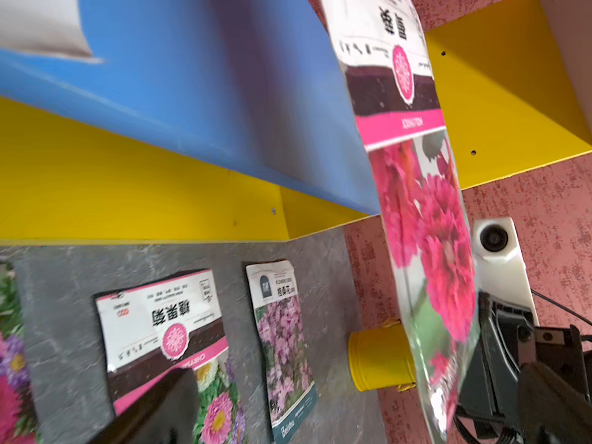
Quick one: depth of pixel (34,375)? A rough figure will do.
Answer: I'd estimate 20 cm.
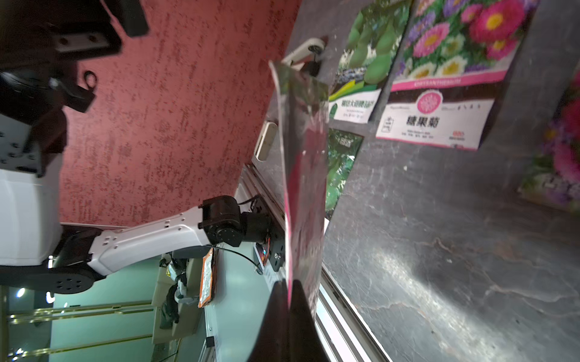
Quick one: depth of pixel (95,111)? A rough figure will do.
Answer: I'd estimate 52 cm.
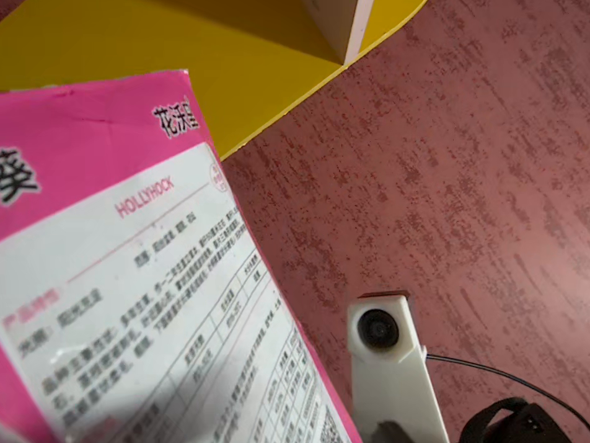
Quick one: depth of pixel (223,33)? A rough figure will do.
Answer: I'd estimate 31 cm.
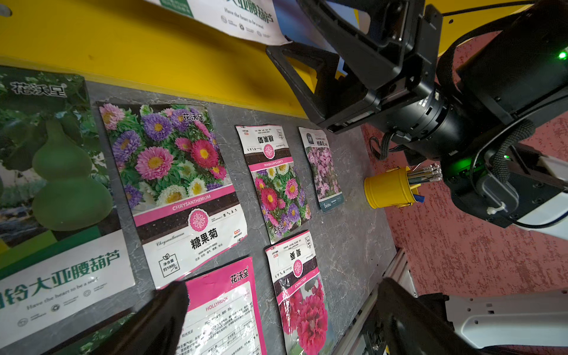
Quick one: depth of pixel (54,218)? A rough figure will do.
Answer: I'd estimate 15 cm.
